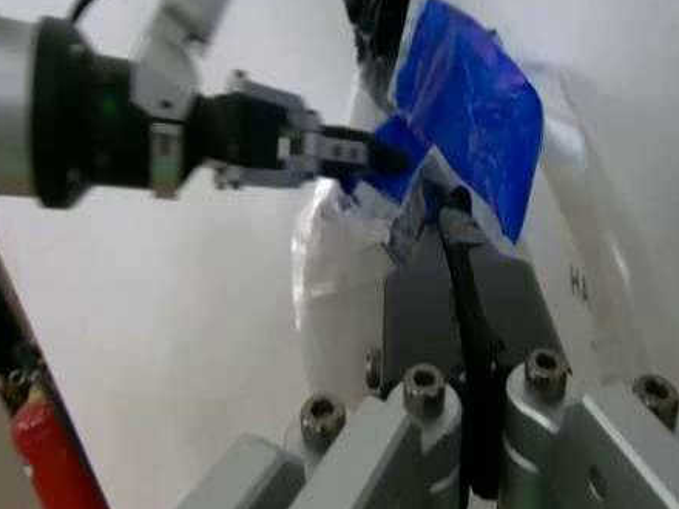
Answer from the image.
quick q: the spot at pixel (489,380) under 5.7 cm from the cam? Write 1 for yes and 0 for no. 0
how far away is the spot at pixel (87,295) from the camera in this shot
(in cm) 82.7 cm
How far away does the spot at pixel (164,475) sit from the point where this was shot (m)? 0.849 m
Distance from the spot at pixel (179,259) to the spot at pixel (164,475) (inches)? 12.1 in
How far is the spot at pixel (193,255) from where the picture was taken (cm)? 68.9 cm
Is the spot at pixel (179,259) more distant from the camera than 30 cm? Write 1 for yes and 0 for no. 1
